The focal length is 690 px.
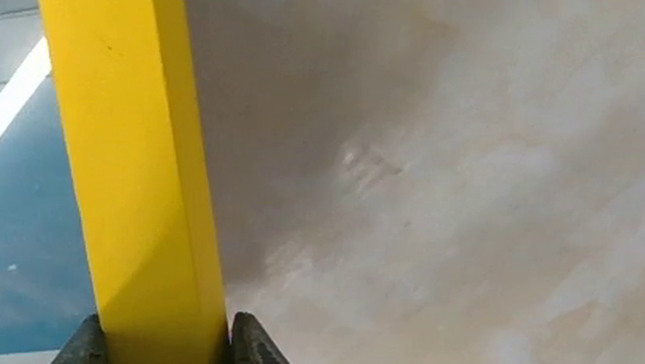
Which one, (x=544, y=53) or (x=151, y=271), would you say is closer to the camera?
(x=151, y=271)

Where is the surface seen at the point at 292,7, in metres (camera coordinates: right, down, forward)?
(-0.008, -0.043, 0.174)

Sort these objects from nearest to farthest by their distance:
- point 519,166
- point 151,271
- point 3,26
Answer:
point 151,271, point 3,26, point 519,166

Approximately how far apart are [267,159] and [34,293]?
0.258ft

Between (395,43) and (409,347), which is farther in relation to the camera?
(409,347)

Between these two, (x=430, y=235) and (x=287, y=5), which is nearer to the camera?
(x=287, y=5)

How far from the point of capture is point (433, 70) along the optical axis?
0.181 metres

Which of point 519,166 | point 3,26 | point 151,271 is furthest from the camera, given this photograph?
point 519,166

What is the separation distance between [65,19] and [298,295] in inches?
4.50

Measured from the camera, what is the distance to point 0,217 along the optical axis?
18.2cm

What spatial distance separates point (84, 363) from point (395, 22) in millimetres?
114

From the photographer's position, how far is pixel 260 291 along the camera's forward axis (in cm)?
19.7

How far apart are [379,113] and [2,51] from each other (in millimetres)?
100

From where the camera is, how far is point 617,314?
20.5 cm

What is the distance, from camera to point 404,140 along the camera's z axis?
0.186m

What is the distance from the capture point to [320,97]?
181 mm

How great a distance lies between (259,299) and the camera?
0.198m

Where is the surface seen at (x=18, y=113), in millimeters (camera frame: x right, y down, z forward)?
(-82, -19, 175)

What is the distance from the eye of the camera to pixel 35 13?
0.168 metres

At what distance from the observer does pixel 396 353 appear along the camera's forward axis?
0.206 metres

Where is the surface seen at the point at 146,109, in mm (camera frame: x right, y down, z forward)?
(-29, -12, 110)

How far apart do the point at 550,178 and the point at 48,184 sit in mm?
134

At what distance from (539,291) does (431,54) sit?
0.074m
